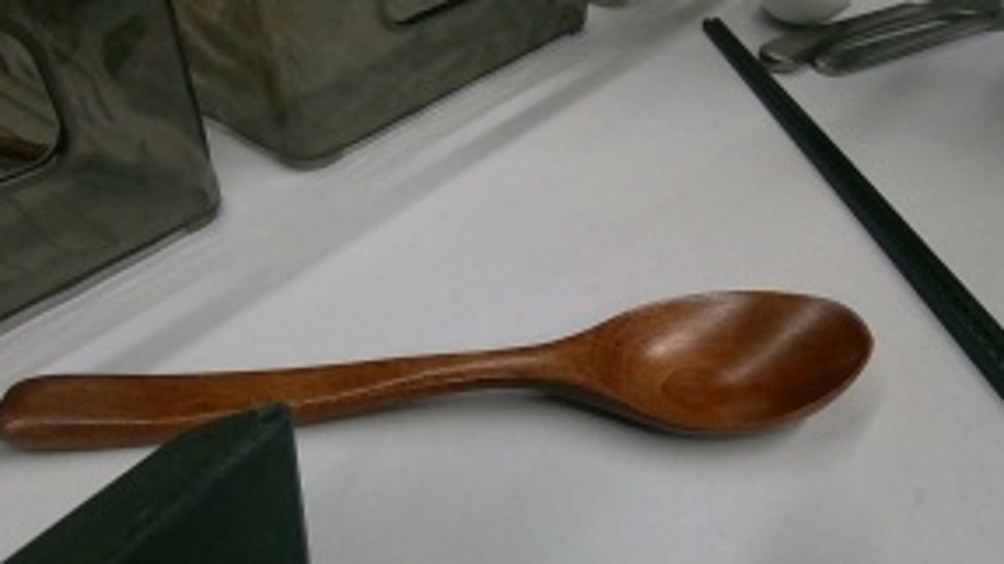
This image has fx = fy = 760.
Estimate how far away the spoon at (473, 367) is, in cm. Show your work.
Actual size ≈ 17.6 cm
Endpoints: (42, 377), (864, 359)
Size in pixels = √((864 - 42)² + (377 - 359)²) = 822 px
Depth = focal length · actual size / size in pixels = 760 · 17.6 / 822 = 16.3 cm
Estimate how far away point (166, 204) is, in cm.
18.9
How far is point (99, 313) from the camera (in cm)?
17.6
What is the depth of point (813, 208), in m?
0.24
